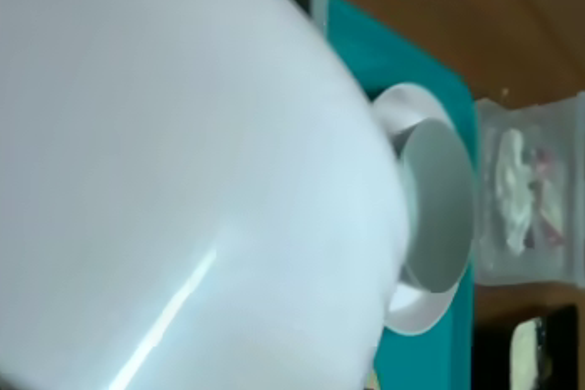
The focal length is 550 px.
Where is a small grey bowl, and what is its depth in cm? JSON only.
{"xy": [433, 158], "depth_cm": 39.8}
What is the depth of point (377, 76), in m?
0.406
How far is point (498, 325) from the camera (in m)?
0.602
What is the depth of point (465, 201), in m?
0.420
